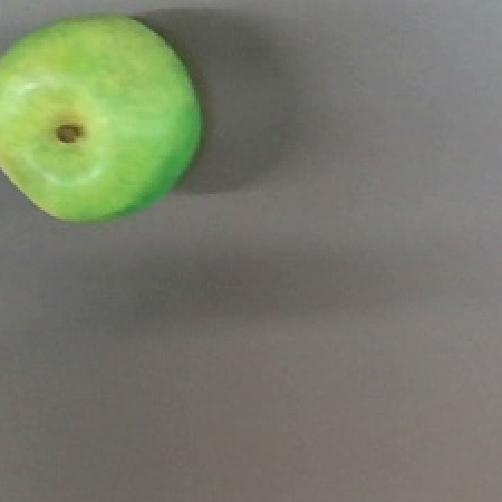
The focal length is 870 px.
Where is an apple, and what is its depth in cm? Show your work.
Location: (90, 114)
Edge pixels: (46, 27), (137, 209)
Size in the image = sqrt((137 - 46)^2 + (209 - 27)^2) = 203 px
Actual size: about 7.5 cm
Distance from the camera = focal length * actual size / size in the image = 870 * 7.5 / 203 = 32.1 cm
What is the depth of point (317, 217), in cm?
39.6
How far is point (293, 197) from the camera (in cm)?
39.3
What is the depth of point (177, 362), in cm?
42.7
